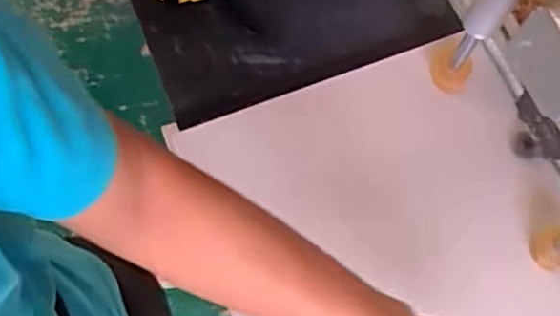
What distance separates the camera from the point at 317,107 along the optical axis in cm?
76.7

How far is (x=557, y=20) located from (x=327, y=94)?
1.134 feet

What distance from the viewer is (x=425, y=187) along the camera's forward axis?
2.545 feet

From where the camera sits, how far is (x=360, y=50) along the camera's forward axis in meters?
0.791

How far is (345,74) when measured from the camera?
29.96 inches

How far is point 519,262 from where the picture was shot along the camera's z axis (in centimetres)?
74.6

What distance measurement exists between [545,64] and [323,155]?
0.344m

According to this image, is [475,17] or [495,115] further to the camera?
[495,115]

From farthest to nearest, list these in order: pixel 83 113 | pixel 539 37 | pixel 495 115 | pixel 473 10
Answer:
pixel 495 115 > pixel 473 10 > pixel 539 37 > pixel 83 113

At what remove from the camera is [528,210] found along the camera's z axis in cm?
74.0

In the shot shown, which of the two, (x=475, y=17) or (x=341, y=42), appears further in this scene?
(x=341, y=42)

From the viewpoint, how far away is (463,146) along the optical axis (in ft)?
2.479

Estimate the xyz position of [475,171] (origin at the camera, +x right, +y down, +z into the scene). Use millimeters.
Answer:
(225, 15, 756)

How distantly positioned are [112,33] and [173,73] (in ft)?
3.152

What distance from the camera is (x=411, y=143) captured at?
0.771m

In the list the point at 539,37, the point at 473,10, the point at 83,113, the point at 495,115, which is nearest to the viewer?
the point at 83,113

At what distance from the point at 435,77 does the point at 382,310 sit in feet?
1.158

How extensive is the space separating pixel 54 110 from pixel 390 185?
0.521 meters

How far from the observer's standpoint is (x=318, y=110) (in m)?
0.768

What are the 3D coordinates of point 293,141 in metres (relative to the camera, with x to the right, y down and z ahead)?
(0.016, -0.020, 0.777)

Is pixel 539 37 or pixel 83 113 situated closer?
pixel 83 113

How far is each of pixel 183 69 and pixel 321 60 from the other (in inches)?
6.54

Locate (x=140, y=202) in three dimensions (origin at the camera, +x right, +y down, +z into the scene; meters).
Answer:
(-0.087, 0.028, 0.408)
